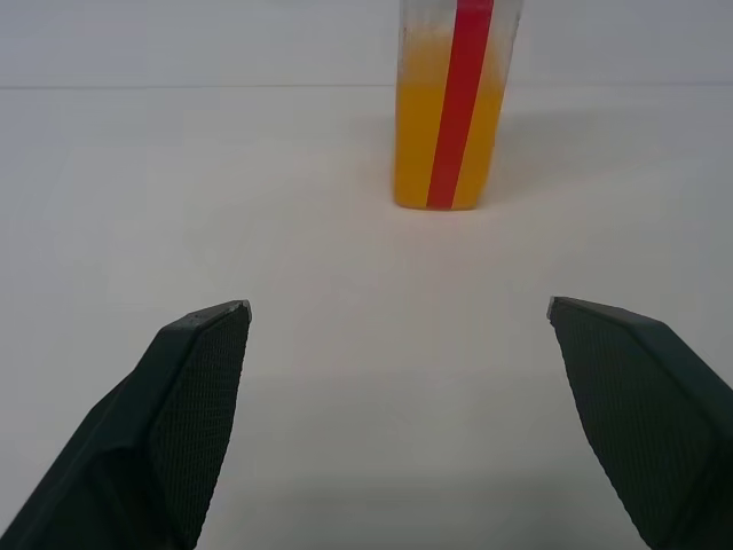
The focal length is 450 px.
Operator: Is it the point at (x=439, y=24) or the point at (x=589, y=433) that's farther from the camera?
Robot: the point at (x=439, y=24)
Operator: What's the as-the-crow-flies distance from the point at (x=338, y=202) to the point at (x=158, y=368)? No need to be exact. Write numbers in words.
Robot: six inches
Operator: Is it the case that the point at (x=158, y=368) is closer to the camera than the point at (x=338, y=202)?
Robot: yes
